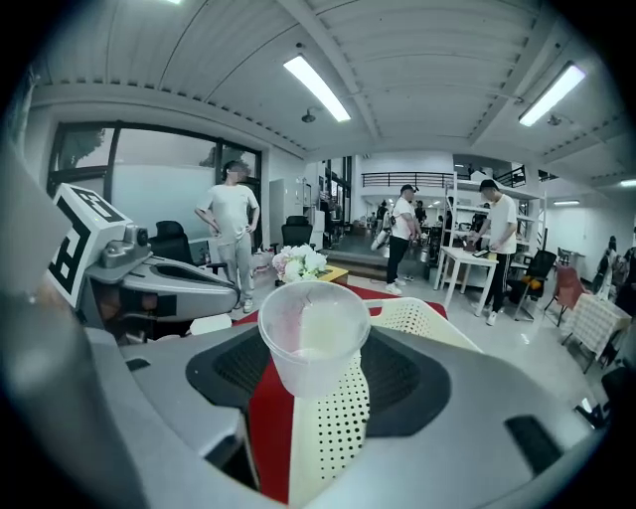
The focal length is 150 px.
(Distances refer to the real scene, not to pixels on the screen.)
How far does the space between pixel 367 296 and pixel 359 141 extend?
3.564 metres

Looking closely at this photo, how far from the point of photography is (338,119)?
1677mm

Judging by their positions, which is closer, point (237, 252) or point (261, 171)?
point (237, 252)

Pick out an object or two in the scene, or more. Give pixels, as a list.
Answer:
- clear cup (312,334)

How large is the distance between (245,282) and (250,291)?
146 mm

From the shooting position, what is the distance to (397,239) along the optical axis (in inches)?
83.39

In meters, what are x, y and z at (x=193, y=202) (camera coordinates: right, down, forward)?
(-2.000, -0.795, 1.937)

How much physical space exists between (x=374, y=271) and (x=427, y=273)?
3.369 feet

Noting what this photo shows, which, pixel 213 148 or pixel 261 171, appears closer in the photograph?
pixel 213 148

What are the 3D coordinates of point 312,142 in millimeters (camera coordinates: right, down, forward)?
(-126, -2529, 3029)

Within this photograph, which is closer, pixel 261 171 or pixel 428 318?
pixel 428 318

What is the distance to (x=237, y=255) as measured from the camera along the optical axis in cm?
161.8

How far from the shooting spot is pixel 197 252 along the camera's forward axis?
215.8 centimetres

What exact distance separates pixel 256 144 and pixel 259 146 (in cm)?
8.9

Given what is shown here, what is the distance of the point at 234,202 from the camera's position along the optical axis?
1.394 m

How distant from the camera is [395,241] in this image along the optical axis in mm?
2149

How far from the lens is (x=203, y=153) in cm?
187.7

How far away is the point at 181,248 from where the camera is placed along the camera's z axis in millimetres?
1176
